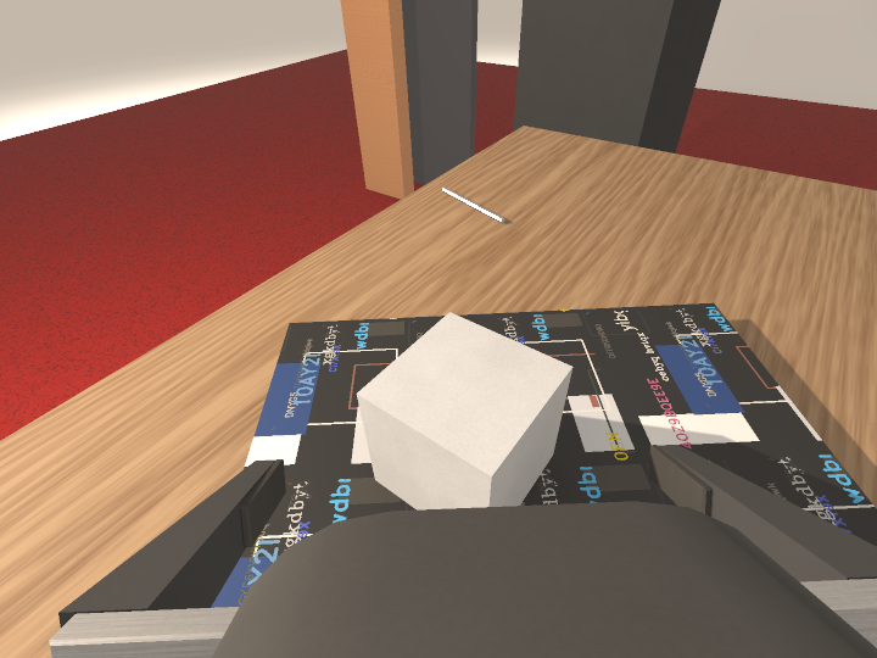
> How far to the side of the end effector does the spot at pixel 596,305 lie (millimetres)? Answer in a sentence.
I need to move sideways to line up with the spot at pixel 596,305, and the move is 80 mm to the right.
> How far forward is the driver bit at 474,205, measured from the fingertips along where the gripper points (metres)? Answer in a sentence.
The fingertips would draw even with the driver bit at 474,205 after a forward move of 0.221 m.
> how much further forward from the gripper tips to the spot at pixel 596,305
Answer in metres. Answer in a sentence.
Along the gripper's pointing direction, the spot at pixel 596,305 lies ahead of the fingertips by 0.123 m.
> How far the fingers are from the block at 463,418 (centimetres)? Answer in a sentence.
The block at 463,418 lies roughly 1.7 cm from the fingertips.
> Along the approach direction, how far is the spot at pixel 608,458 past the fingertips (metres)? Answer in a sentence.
The fingertips would draw even with the spot at pixel 608,458 after a forward move of 0.034 m.
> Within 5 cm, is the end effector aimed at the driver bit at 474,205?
No.
